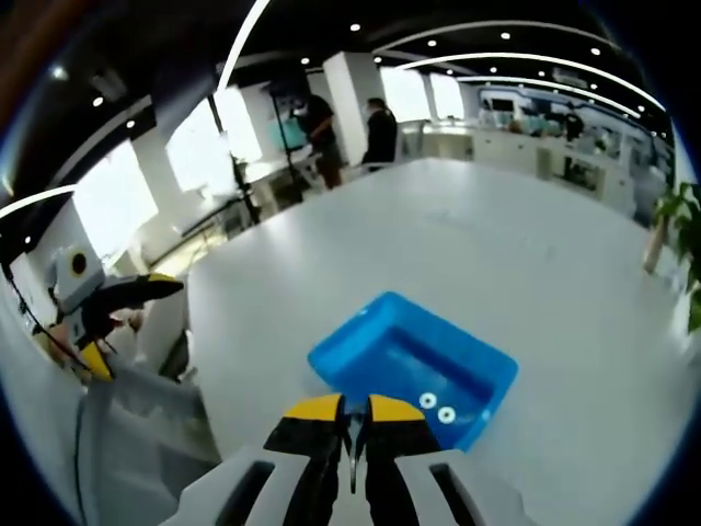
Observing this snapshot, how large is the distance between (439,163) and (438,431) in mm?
1055

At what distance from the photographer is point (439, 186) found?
0.666m

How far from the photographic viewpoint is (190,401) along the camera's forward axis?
0.784ft

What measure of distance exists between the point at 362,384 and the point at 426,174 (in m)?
0.814

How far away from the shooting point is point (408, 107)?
3764 millimetres

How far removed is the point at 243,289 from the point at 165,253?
407.5cm

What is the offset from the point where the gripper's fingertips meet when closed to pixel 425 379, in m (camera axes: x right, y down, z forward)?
(0.074, 0.042, 0.101)

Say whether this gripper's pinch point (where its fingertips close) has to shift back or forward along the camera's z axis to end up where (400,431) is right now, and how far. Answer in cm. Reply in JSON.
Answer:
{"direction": "back", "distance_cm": 5.8}

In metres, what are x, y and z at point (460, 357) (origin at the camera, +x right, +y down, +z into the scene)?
(0.112, 0.078, 0.215)

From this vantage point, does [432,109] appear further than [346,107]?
Yes

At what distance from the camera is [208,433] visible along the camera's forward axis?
22.4 cm

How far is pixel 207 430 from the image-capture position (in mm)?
227

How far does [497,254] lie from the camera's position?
0.358 meters

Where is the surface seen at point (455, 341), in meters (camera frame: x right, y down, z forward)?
(0.103, 0.059, 0.213)

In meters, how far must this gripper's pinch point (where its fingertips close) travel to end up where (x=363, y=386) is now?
0.122

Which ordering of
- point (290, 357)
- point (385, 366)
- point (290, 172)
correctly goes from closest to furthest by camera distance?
point (385, 366) < point (290, 357) < point (290, 172)

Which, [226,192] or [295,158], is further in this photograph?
[295,158]

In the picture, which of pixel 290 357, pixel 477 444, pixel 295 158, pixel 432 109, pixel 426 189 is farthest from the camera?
pixel 432 109

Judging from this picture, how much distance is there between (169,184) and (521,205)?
4288 millimetres

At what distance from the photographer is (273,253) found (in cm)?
53.1

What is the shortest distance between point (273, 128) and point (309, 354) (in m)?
2.107

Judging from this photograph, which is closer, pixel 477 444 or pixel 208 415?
pixel 477 444

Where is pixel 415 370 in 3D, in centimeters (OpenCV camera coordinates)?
(6.9, 9.7, 23.7)

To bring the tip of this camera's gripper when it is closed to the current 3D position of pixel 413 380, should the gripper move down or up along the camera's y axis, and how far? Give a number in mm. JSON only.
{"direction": "down", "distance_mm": 44}

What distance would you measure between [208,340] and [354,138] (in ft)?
13.493

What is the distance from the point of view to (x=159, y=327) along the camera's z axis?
28.76 inches

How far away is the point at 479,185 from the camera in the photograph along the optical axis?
2.074 ft
